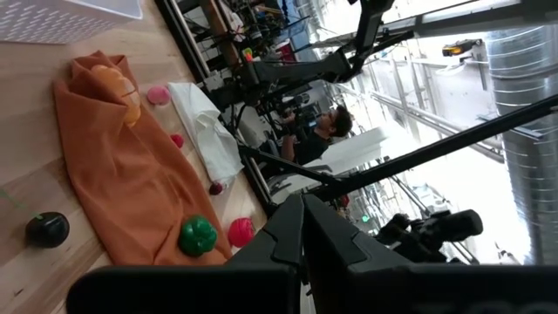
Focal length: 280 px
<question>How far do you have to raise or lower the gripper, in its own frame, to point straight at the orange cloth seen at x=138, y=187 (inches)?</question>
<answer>down: 3 in</answer>
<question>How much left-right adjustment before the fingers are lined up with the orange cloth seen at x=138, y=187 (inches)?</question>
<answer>left: 7 in</answer>
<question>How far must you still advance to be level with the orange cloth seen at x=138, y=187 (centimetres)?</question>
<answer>19 cm</answer>
